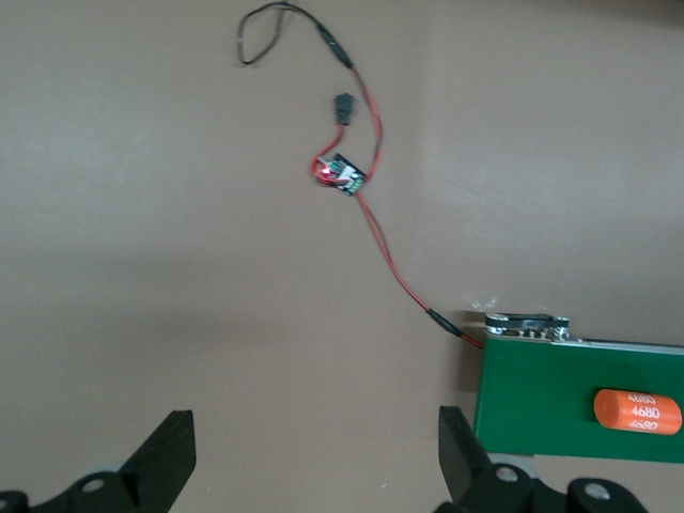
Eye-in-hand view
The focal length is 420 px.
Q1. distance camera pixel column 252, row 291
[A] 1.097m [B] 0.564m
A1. B

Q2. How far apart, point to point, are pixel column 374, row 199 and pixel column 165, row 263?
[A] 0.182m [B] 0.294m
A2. B

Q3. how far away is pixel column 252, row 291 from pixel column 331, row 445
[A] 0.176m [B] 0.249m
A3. B

